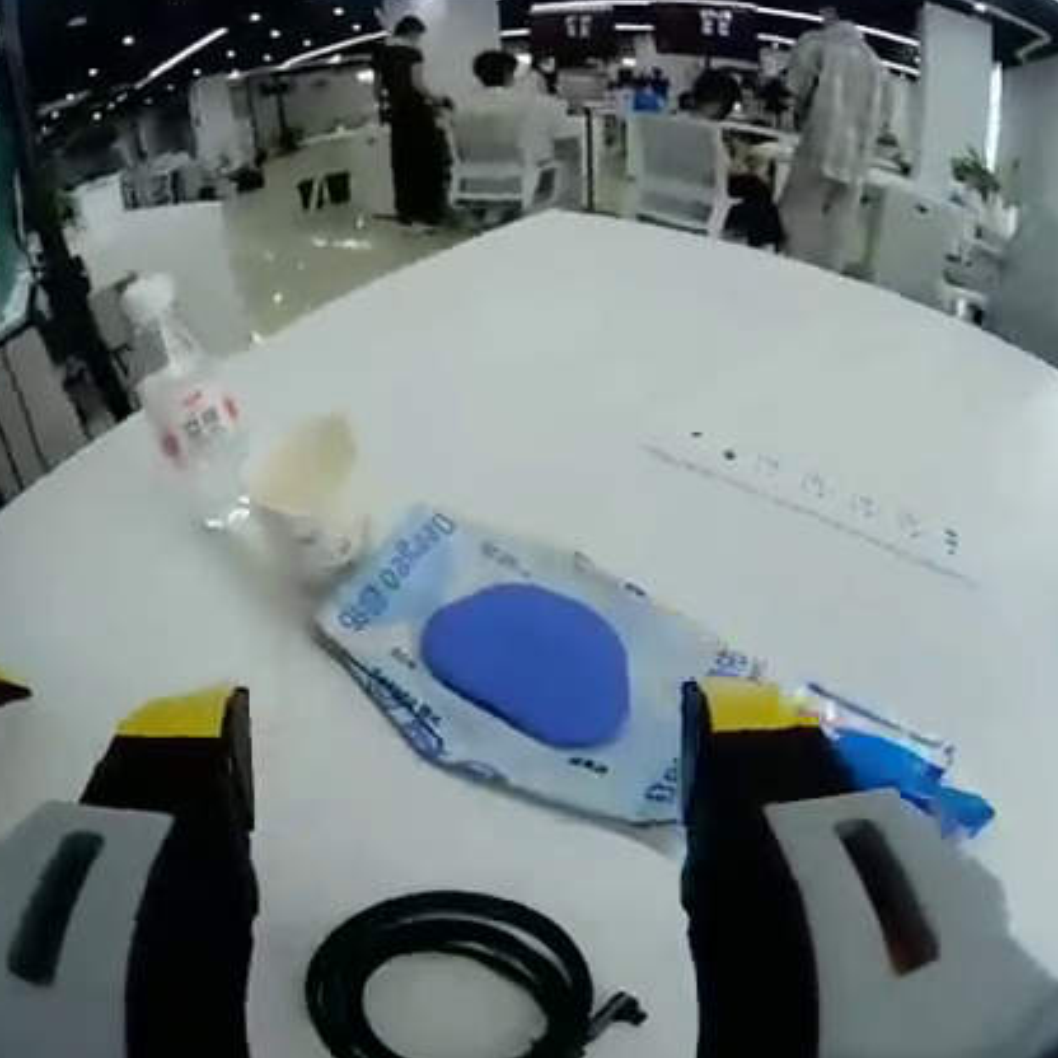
Pushing a blind up over this picture from the bottom, which disappears first: the cup or the blue disc?

The blue disc.

Turn the image a quarter turn counterclockwise. Which of the blue disc or the cup would then be further right?

The blue disc.

If air were blown at the cup from the outside inward toward the photo's middle, which way would the cup be pushed, left or right?

Right.

If the blue disc is to end up where the cup is now, must it go right or left in the camera view?

Left.

